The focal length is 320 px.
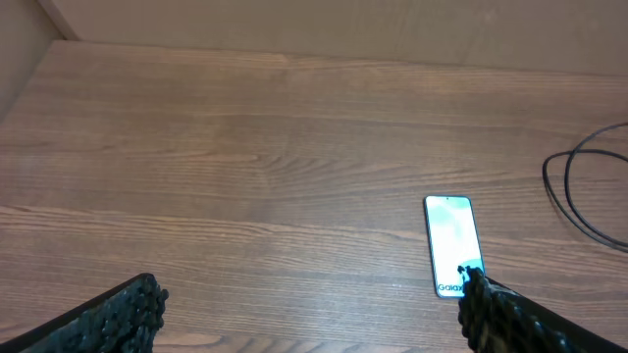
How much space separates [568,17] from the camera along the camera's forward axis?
0.570 m

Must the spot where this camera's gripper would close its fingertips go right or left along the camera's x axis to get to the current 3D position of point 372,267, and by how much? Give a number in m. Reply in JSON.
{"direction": "right", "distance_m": 0.086}

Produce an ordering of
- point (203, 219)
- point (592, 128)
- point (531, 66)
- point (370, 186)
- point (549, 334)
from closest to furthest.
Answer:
point (549, 334), point (203, 219), point (370, 186), point (592, 128), point (531, 66)

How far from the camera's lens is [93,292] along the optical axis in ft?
1.457

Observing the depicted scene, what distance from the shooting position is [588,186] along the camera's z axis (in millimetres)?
548

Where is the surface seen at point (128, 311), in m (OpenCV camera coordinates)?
(-0.047, 0.034, 0.080)

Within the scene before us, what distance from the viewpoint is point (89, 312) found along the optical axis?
0.225 feet

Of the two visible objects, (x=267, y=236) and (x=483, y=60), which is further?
(x=483, y=60)

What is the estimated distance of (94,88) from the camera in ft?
2.016

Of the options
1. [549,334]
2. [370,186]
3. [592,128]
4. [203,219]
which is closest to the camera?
[549,334]

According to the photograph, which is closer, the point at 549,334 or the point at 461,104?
the point at 549,334

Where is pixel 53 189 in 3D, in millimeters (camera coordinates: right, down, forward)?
(-426, 20, 514)

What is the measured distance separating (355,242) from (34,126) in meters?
0.607

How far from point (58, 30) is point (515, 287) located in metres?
0.984

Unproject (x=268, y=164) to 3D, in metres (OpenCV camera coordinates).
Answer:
(-0.080, -0.022, 0.548)

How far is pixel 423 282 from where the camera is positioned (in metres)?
0.464

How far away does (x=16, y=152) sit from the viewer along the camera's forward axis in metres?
0.544

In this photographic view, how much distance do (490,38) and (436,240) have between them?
42.1 cm

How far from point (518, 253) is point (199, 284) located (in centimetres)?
48.3

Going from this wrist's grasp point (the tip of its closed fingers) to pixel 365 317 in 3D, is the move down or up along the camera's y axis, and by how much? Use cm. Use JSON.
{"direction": "down", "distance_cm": 16.1}

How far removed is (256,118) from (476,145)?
1.336 feet

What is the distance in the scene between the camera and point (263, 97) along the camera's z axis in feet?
2.027

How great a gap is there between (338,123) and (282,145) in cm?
11.4

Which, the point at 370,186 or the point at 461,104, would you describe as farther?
the point at 461,104

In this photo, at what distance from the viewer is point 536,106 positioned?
629 millimetres

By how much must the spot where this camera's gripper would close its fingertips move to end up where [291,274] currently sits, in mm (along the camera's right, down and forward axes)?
(-32, 107, 369)

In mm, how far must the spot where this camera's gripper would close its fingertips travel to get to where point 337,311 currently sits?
381
